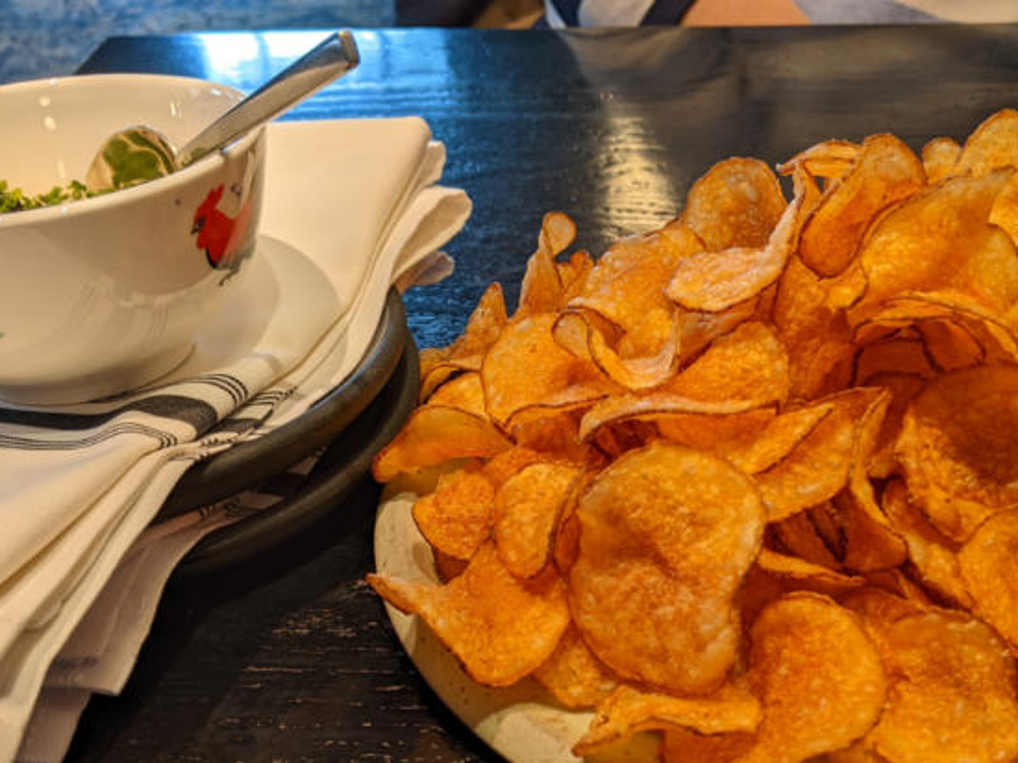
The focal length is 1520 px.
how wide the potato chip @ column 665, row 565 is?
That'd be about 1.7 inches.

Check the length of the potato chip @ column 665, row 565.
About 2.5 inches.

